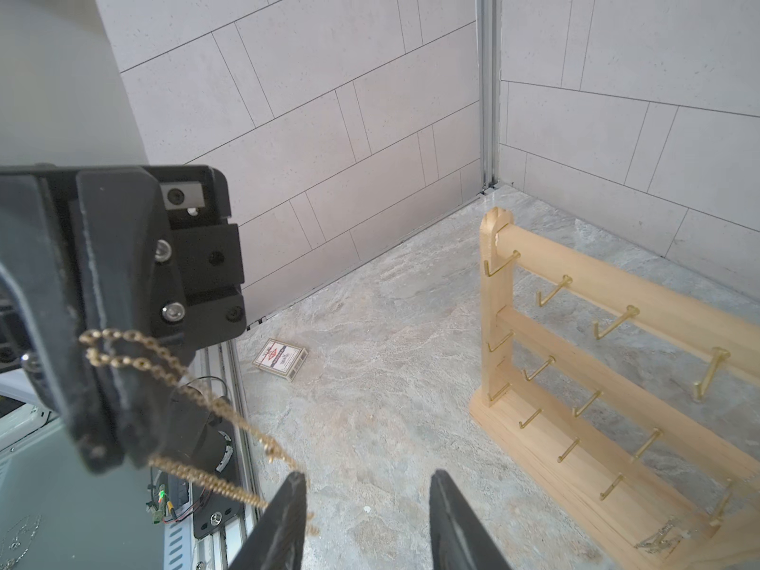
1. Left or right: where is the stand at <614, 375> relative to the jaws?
Right.
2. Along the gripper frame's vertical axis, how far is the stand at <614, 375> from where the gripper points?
Down 7.1 centimeters.
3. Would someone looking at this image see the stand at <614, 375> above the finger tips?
Yes.
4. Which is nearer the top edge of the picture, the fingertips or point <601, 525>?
The fingertips.
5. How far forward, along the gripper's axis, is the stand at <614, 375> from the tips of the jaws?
13.7 centimeters.
